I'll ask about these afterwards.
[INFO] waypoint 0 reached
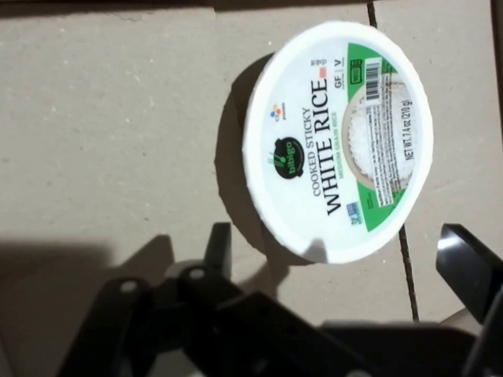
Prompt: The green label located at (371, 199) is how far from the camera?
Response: Roughly 24.1 cm.

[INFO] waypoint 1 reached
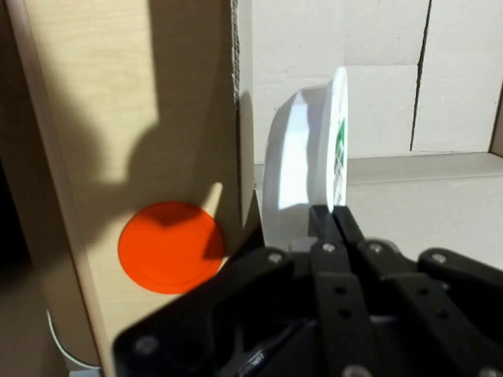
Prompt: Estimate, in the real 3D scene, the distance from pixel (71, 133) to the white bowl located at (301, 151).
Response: Roughly 43.6 cm.

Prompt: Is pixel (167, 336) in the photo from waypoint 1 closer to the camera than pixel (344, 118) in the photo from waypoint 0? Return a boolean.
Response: True

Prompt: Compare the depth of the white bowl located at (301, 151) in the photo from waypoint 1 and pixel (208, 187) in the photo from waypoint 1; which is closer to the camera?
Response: The white bowl located at (301, 151) in the photo from waypoint 1.

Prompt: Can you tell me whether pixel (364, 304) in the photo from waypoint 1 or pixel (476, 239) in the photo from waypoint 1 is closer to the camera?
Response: Pixel (364, 304) in the photo from waypoint 1.

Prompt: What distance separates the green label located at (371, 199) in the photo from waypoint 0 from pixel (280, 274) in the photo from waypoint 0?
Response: Roughly 7.4 cm.

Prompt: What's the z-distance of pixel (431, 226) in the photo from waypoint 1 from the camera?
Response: Roughly 44.9 cm.

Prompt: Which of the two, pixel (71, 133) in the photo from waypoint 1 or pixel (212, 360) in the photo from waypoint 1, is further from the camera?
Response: Pixel (71, 133) in the photo from waypoint 1.

